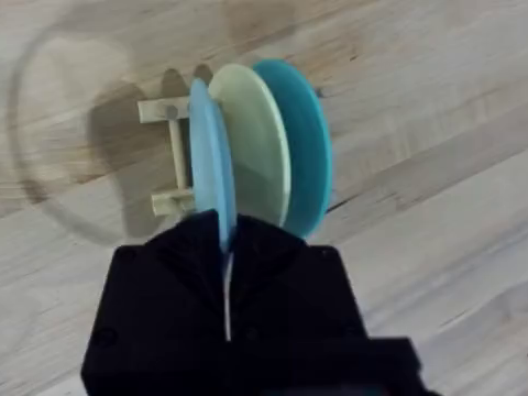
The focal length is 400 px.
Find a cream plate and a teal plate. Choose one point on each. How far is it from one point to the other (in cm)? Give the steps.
Cream plate: at (253, 141), depth ≈ 22.0 cm
Teal plate: at (303, 135), depth ≈ 21.7 cm
Offset in the image plane ≈ 2.6 cm
Depth offset = 22.0 − 21.7 = 0.3 cm
Straight-line distance = √(offset in the image plane² + depth offset²) = √(2.6² + 0.3²) = 2.6 cm
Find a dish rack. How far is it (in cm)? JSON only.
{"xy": [161, 110], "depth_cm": 28.6}
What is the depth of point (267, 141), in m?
0.218
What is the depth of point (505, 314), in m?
0.435
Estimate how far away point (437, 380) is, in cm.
42.5
